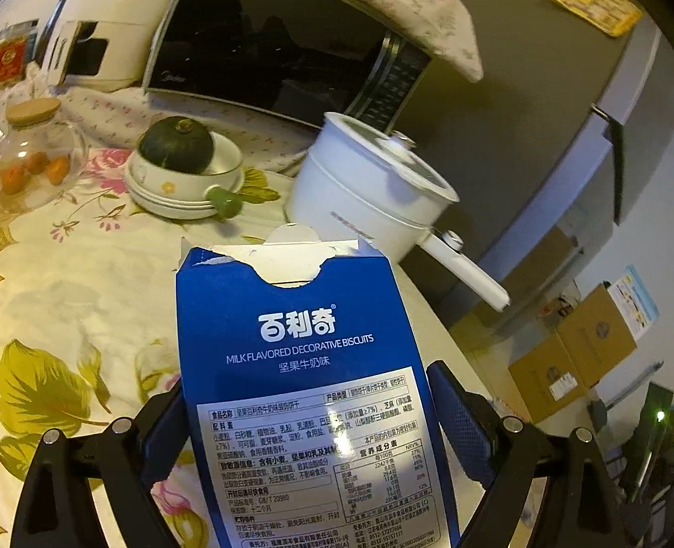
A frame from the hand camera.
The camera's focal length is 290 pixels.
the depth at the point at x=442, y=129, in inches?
23.7in

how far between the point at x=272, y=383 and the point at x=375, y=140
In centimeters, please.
38.9cm

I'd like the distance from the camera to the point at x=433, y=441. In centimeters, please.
9.0cm

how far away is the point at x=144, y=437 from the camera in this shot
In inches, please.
2.3in

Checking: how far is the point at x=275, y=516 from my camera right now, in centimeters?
6.8cm

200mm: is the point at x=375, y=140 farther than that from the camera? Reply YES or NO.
YES

